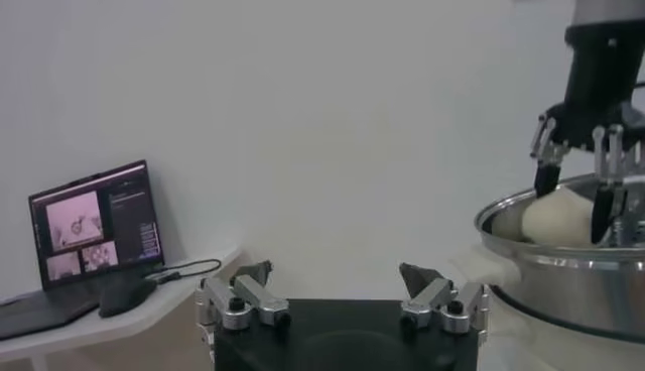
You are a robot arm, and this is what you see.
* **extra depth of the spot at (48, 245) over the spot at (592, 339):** 23.5 inches
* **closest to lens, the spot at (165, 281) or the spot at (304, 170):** the spot at (165, 281)
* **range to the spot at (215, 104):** 30.7 inches
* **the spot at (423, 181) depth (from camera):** 27.8 inches
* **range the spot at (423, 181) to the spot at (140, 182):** 26.0 inches
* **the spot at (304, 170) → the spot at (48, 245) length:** 28.2 inches
